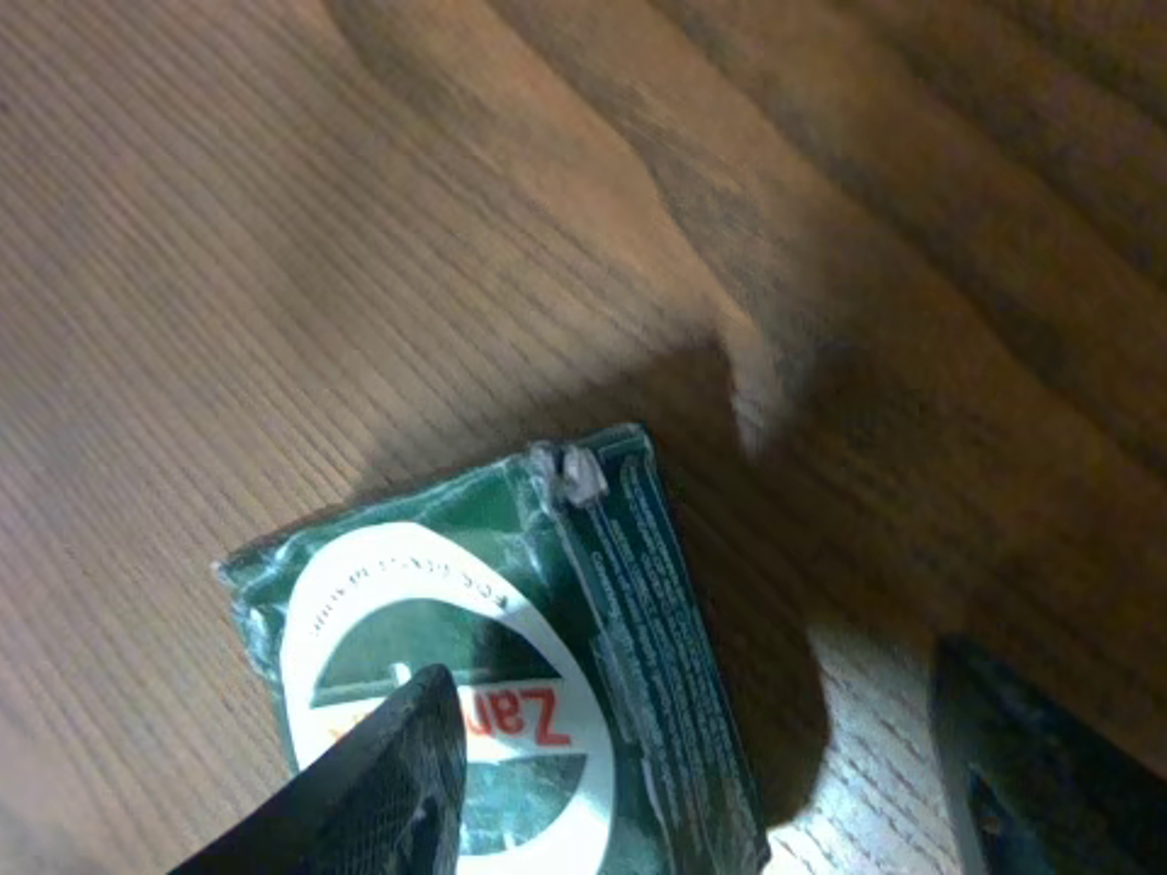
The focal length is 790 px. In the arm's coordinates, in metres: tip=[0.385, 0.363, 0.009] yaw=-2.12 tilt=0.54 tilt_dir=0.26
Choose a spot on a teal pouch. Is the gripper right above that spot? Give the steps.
Teal pouch: pixel (499, 574)
Going straight down, the gripper lands at: (676, 723)
Offset right in the picture ≈ -0.017 m
Offset up in the picture ≈ 0.019 m
Picture right, in the arm's axes = (cos(yaw), sin(yaw)) = (cos(-2.12), sin(-2.12)) = (-0.522, -0.853)
Picture up, in the arm's axes = (-sin(yaw), cos(yaw)) = (0.853, -0.522)
Move = offset right * picture right + offset up * picture up = -0.017 * (-0.522, -0.853) + 0.019 * (0.853, -0.522) = (0.025, 0.005) m
New position = tip + move = (0.385, 0.363) + (0.025, 0.005) = (0.410, 0.368) m
Length of the move = sqrt(0.025^2 + 0.005^2) = 0.025 m
Lined up (within 0.02 m)? 0.025 >= 0.02, so no
